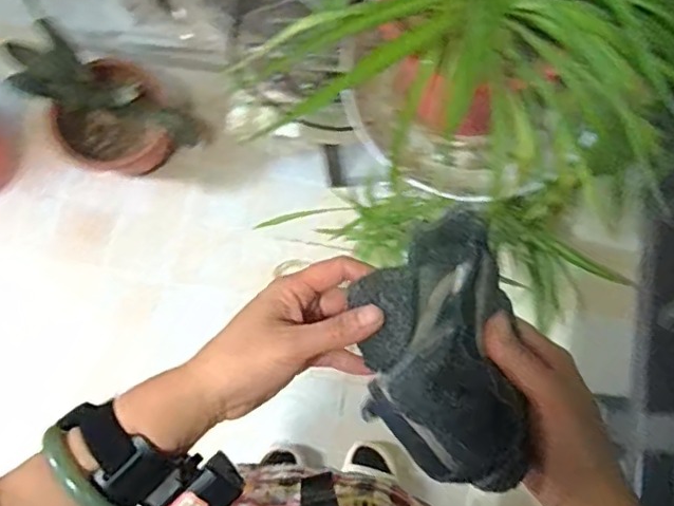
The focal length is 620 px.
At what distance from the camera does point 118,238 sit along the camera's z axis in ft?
5.237

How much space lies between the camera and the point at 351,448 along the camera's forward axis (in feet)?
4.584

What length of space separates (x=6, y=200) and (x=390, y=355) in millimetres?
1489

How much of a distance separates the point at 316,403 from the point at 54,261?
74.5 centimetres

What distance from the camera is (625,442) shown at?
0.664 metres

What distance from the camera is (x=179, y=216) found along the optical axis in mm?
1555

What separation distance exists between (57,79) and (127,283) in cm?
52.3

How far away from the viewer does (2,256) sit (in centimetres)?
160.7

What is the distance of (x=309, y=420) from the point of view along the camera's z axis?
4.740 ft

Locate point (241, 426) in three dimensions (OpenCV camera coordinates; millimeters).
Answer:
(-217, 401, 1468)

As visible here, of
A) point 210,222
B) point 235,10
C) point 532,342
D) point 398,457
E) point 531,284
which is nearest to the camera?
point 532,342

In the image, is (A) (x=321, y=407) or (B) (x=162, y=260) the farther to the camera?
(B) (x=162, y=260)

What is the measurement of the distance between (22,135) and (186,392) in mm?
1438

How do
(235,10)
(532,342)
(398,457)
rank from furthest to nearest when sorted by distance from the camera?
(398,457)
(235,10)
(532,342)

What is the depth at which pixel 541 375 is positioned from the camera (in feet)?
1.144

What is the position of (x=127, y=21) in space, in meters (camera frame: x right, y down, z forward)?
(-0.489, -0.545, 1.504)

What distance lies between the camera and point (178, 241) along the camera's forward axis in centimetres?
157.5

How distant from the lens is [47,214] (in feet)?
5.246

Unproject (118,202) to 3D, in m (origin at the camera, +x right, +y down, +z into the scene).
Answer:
(-0.530, -0.125, 1.577)

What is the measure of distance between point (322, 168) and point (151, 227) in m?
0.453

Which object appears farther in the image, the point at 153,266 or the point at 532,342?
the point at 153,266

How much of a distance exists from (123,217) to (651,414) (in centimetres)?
130.5

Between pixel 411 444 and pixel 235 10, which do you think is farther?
pixel 235 10
